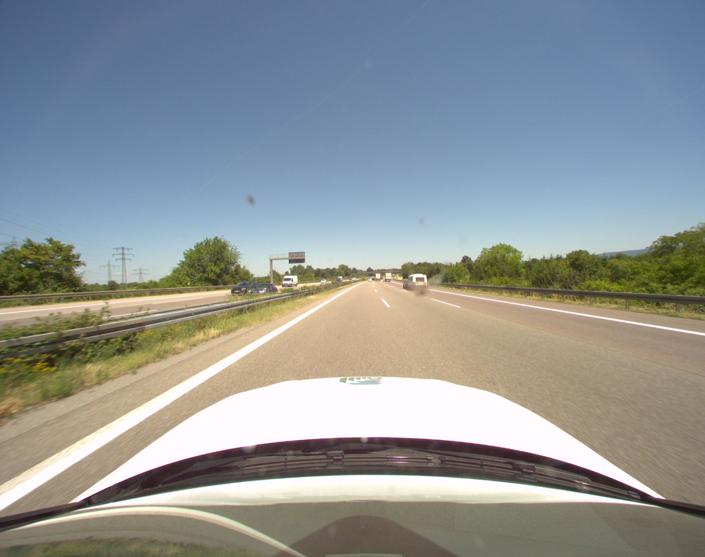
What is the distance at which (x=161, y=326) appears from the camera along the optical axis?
6.81m

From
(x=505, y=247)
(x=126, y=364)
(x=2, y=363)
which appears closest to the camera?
(x=2, y=363)

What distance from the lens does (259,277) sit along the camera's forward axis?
69.2 meters

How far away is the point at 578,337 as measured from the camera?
22.1ft

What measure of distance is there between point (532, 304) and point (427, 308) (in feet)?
21.7

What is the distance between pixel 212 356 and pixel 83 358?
7.01 feet

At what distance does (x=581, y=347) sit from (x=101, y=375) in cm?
924

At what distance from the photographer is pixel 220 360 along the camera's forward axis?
4991 mm

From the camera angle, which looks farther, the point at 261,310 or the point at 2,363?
the point at 261,310

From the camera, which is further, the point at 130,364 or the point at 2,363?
the point at 130,364

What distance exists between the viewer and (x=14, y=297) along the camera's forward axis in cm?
1750

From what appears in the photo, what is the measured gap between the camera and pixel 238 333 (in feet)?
25.3

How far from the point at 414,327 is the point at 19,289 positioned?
30418 millimetres

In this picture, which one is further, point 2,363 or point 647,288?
point 647,288

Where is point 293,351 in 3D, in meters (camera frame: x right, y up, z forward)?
(-1.35, -1.57, 5.62)

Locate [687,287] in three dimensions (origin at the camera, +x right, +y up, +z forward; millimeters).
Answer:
(18238, -574, 14585)

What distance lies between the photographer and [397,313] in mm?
11374

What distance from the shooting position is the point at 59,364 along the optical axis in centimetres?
433

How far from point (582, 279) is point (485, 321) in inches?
663

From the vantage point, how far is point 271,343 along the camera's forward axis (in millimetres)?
6352

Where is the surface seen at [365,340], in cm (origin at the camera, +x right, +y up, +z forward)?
(21, -154, 647)

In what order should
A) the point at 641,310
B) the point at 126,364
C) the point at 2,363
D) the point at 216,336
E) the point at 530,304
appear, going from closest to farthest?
the point at 2,363, the point at 126,364, the point at 216,336, the point at 641,310, the point at 530,304

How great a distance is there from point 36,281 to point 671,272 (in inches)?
1711
